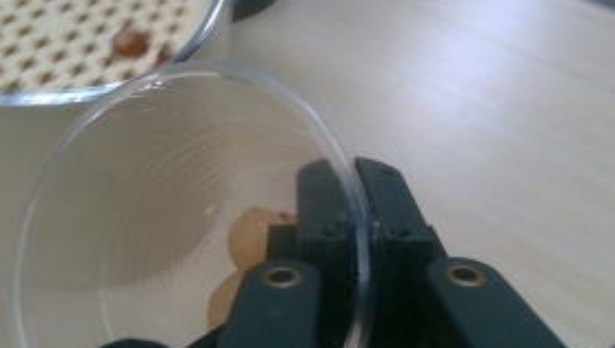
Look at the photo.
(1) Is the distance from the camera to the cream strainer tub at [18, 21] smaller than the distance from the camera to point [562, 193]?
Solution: Yes.
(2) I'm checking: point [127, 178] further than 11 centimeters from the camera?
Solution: Yes.
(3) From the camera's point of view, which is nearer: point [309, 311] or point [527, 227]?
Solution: That would be point [309, 311].
